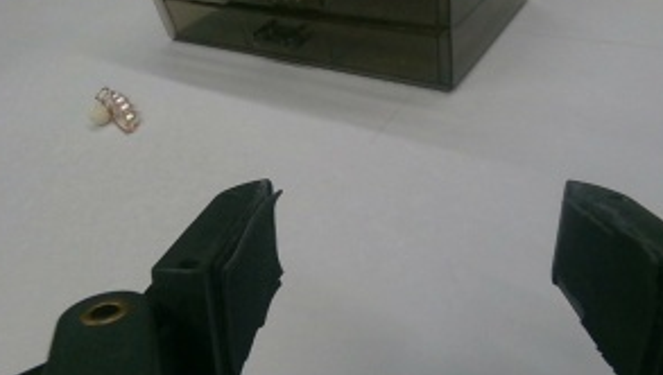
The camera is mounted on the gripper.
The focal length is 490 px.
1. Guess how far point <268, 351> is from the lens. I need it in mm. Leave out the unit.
169
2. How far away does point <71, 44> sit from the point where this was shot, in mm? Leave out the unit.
418
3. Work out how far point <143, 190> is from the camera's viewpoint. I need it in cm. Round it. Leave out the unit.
25
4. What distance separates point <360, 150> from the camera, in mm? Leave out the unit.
245
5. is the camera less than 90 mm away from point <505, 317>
nope
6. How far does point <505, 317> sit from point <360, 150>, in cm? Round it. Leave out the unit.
11
